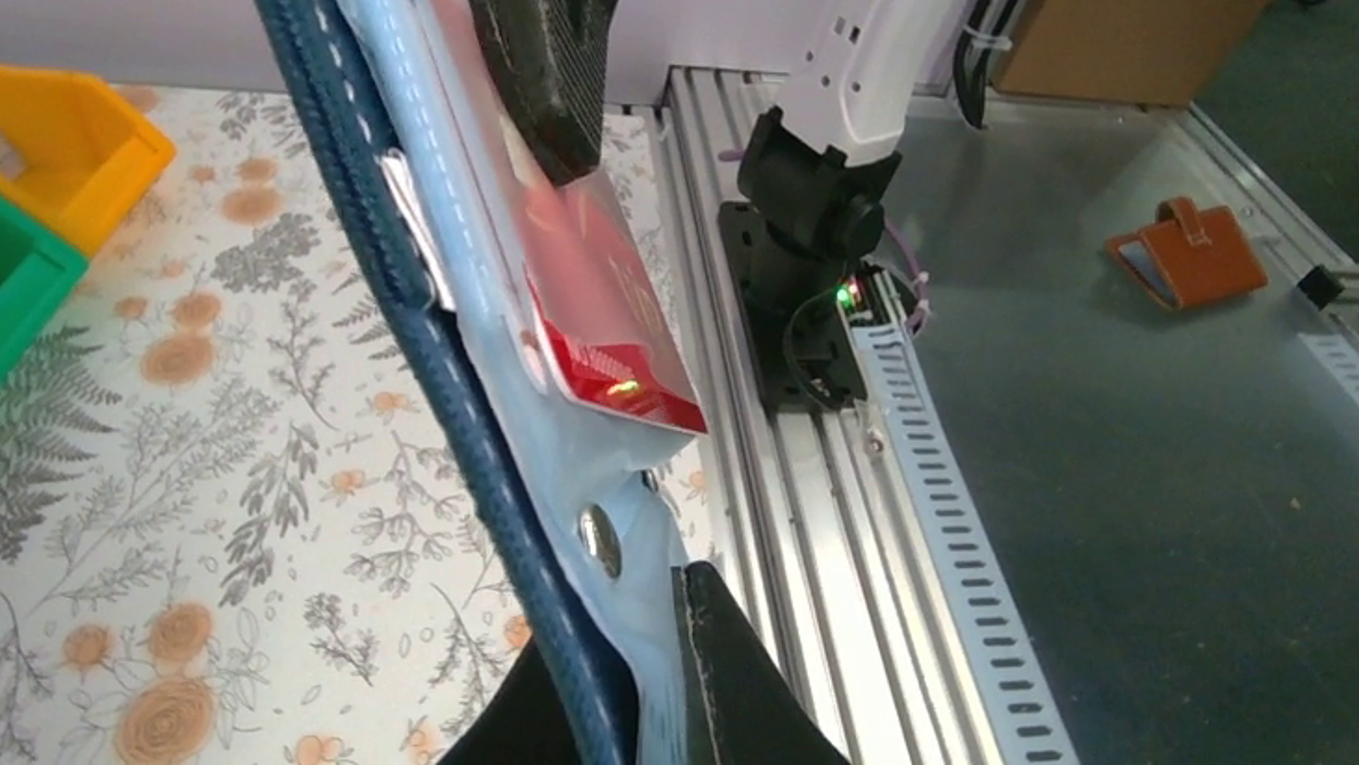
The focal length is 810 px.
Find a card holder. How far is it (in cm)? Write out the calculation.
Location: (1189, 259)
Opposite edges: (1158, 211), (1209, 303)
Size in pixels = √((1209 − 1158)² + (303 − 211)²) = 105 px
Physical size ≈ 8.5 cm
Depth = focal length × physical size / size in pixels = 810 × 8.5 / 105 = 65.6 cm
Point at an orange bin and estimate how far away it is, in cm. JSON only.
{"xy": [95, 153], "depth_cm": 56.5}
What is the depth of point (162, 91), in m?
0.66
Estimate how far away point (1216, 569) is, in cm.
47.6
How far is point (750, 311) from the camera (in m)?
0.56
